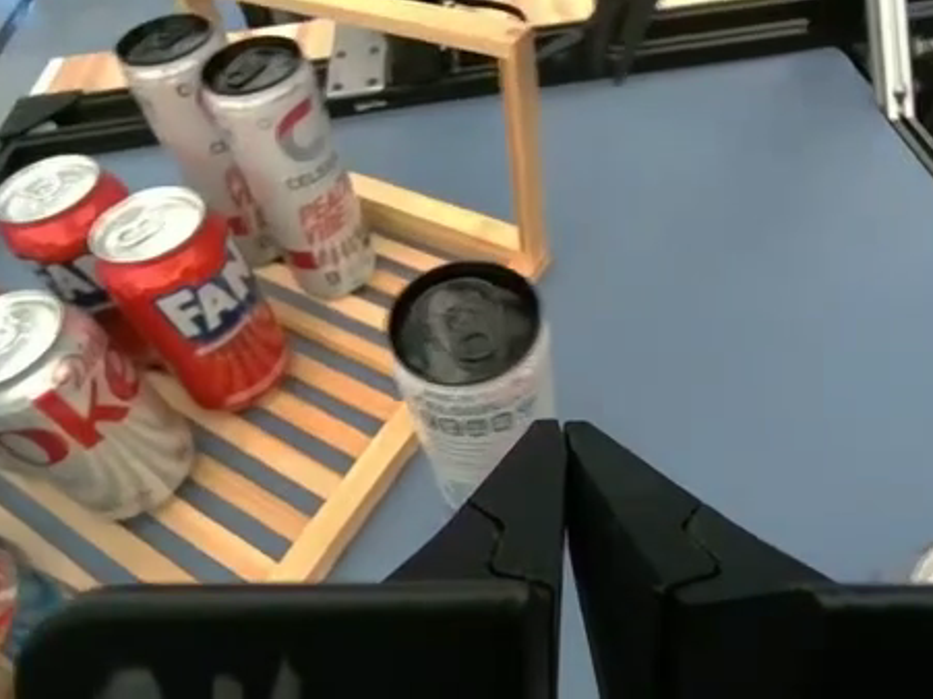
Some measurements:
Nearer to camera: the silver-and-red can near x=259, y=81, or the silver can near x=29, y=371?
silver can
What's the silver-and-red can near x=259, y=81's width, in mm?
48
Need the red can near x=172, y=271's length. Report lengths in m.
0.118
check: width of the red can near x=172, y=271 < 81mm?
yes
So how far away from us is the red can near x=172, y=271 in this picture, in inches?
11.9
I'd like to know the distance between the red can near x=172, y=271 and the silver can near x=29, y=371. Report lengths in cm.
6.9
